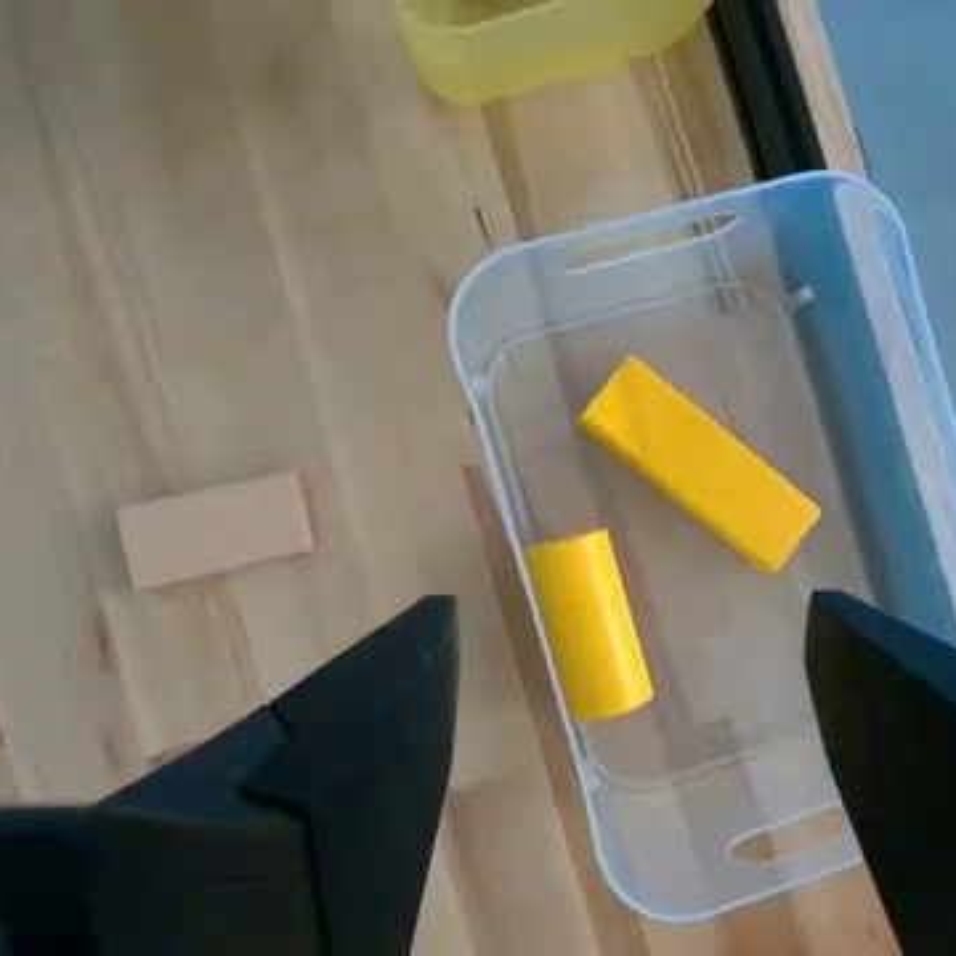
What does the yellow bar at pixel (659, 434) measure lengthwise (meters)? Answer in a sentence.
I make the yellow bar at pixel (659, 434) about 0.090 m.
Any idea how wide the plain wood block at pixel (216, 529) is (meters)? Answer in a sentence.
That'd be about 0.029 m.
Teleop here, how wide is the yellow bar at pixel (659, 434) so I can set the jaws (meters)? Tell me briefly.
Somewhere near 0.030 m.
Depth to the yellow bar at pixel (659, 434), please. [meters] Answer in a sentence.
It's 0.307 m away.
